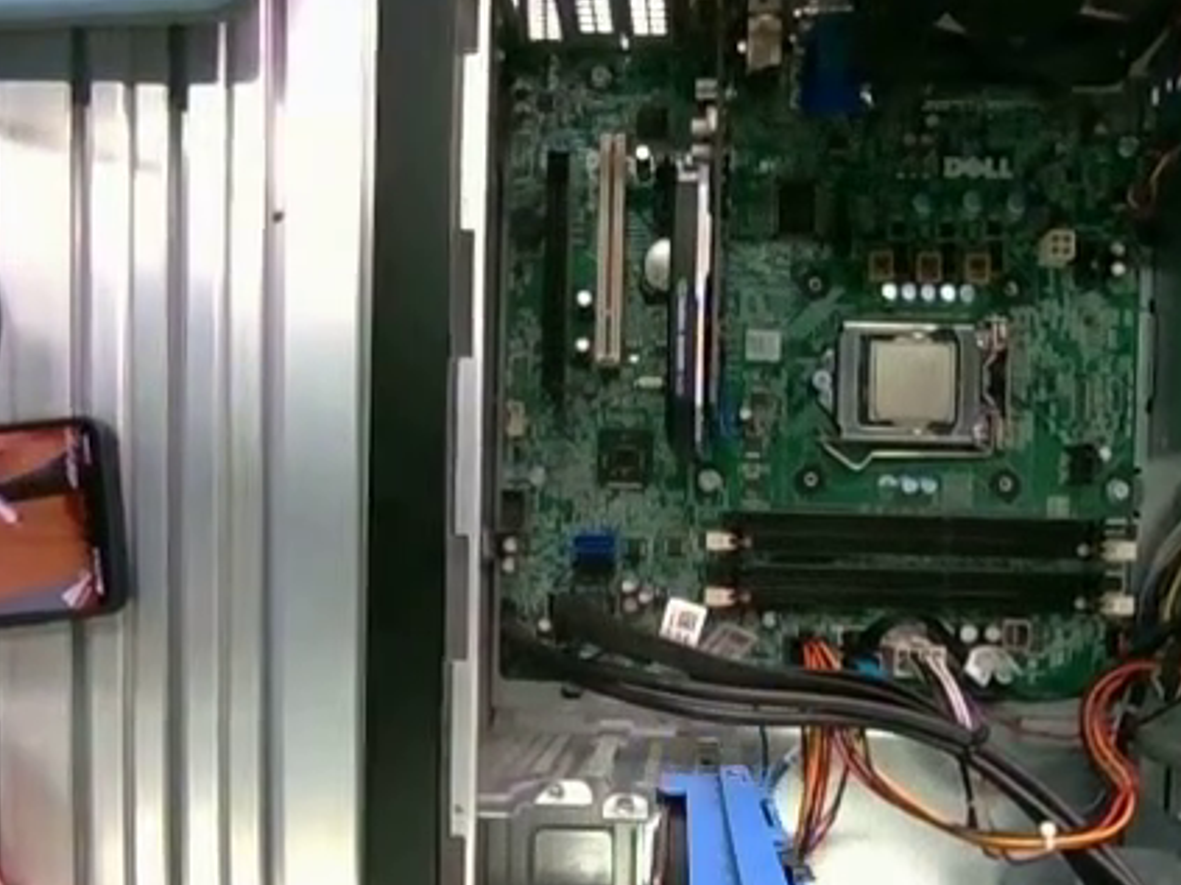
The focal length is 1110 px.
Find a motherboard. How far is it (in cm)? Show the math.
Pixel: (822, 328)
Edge pixels: (806, 631), (830, 84)
Size in pixels = √((830 - 806)² + (631 - 84)²) = 548 px
Actual size ≈ 20.6 cm
Distance from the camera = focal length × actual size / size in pixels = 1110 × 20.6 / 548 = 41.7 cm
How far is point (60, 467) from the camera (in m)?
0.432
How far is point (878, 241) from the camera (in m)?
0.422
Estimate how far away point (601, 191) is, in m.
0.411
